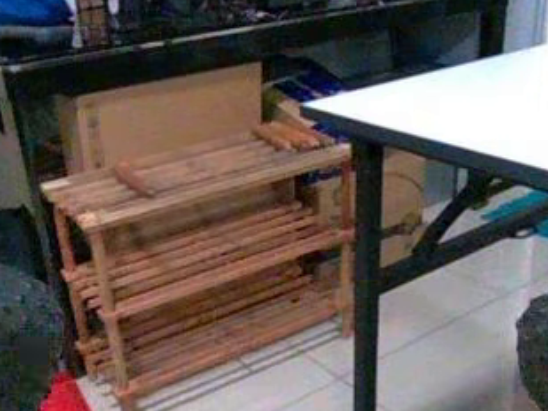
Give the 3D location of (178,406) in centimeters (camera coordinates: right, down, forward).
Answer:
(-18.7, 39.4, 138.5)

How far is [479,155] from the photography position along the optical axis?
0.677 m

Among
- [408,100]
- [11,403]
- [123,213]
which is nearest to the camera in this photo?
[11,403]

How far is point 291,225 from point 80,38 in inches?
22.69

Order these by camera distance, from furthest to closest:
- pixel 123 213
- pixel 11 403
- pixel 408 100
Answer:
pixel 123 213, pixel 408 100, pixel 11 403

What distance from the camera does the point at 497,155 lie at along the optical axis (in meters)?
0.662

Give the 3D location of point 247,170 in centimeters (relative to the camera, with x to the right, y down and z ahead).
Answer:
(-4.9, -6.2, 132.6)

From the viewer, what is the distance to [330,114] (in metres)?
0.834

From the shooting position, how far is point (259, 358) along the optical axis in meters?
1.514

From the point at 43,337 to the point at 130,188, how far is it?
1.222m

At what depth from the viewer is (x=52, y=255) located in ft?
4.545

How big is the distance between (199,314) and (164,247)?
169mm

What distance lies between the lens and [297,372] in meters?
1.460

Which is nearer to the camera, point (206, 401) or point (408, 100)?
point (408, 100)

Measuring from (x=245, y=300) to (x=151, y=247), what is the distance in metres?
0.245

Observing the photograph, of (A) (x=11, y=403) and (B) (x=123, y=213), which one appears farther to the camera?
(B) (x=123, y=213)

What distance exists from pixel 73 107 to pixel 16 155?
0.140 metres

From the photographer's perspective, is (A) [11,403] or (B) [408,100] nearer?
(A) [11,403]

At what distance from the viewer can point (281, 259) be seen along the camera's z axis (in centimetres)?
137.6

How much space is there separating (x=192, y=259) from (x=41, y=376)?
1315 millimetres

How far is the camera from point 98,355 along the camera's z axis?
56.78 inches

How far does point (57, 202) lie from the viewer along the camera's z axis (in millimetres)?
1255

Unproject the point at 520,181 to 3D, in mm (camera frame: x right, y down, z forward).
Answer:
(218, -20, 648)
